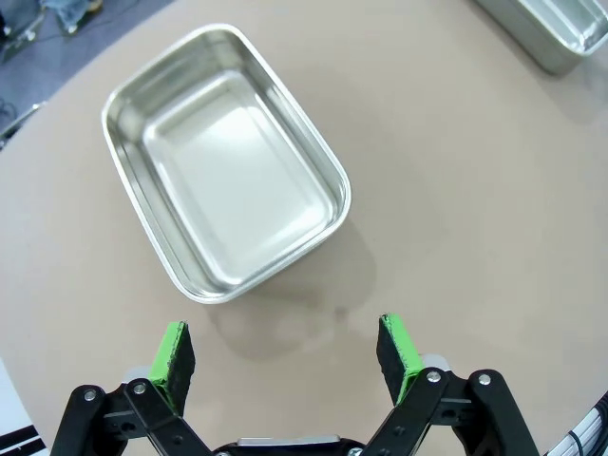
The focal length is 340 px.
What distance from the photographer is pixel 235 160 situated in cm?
27.1

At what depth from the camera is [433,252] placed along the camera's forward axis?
0.252 meters

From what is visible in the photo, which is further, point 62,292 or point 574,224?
point 62,292

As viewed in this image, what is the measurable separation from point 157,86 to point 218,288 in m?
0.172

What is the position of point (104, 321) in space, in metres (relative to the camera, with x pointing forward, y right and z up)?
(0.270, -0.173, -0.077)

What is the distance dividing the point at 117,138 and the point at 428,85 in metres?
0.262

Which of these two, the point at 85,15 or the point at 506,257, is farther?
the point at 85,15

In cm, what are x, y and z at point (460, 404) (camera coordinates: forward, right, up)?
(8.9, 5.0, -5.1)

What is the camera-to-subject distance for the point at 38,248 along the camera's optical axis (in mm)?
284

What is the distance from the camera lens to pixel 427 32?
268 mm

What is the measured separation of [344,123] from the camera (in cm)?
26.7

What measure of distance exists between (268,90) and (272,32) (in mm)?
76

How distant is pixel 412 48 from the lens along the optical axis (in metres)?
0.268

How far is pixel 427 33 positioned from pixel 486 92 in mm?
78

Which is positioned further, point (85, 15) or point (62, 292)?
point (85, 15)

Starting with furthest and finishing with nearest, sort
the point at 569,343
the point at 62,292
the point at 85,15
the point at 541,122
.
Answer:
1. the point at 85,15
2. the point at 62,292
3. the point at 541,122
4. the point at 569,343

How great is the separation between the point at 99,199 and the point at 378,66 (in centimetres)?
27.7

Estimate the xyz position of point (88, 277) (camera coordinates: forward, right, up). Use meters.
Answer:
(0.275, -0.190, -0.039)

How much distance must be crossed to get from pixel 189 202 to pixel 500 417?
25.4 centimetres

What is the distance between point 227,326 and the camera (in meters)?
0.260

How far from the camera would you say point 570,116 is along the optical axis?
0.817 ft

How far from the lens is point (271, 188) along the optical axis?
26.6cm

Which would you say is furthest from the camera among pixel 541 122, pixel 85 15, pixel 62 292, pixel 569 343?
pixel 85 15
